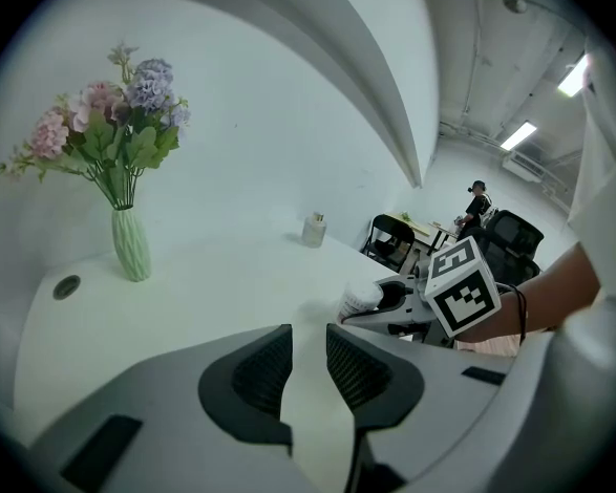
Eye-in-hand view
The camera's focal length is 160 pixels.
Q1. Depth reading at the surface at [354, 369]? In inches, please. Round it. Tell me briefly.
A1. Around 3 inches.

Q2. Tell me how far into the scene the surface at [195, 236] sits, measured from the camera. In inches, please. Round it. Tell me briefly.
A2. Approximately 14 inches.

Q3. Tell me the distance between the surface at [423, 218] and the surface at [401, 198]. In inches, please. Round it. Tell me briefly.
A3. Straight line: 79 inches.

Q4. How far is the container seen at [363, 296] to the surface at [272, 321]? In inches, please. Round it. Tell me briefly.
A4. ~6 inches

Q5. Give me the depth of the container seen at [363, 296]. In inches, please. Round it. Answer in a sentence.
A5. The camera is 8 inches from the container seen at [363, 296].

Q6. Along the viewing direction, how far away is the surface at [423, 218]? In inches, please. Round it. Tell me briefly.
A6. Approximately 144 inches.

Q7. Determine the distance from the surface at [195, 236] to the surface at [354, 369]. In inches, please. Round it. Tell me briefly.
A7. Looks like 17 inches.

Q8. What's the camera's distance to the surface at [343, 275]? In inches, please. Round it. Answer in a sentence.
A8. The camera is 15 inches from the surface at [343, 275].

